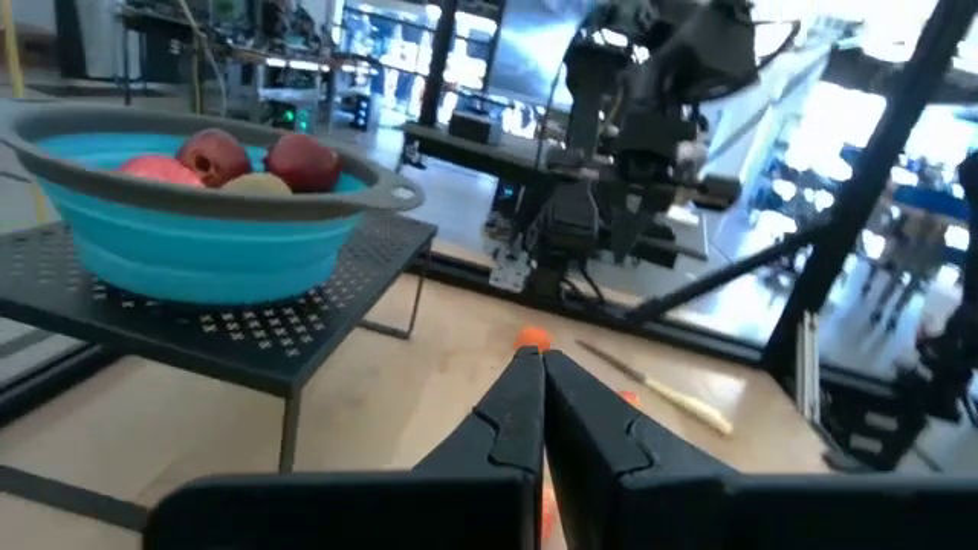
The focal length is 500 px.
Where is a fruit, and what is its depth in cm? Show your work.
Location: (300, 159)
Edge pixels: (272, 147), (336, 183)
Apparent size = √((336 - 272)² + (183 - 147)²) = 73 px
Real size ≈ 4.8 cm
Distance = focal length · real size / apparent size = 500 · 4.8 / 73 = 32.9 cm
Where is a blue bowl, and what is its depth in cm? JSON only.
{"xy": [174, 254], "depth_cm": 24.0}
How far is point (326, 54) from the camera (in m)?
4.761
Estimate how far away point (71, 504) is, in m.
0.292
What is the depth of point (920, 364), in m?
0.736
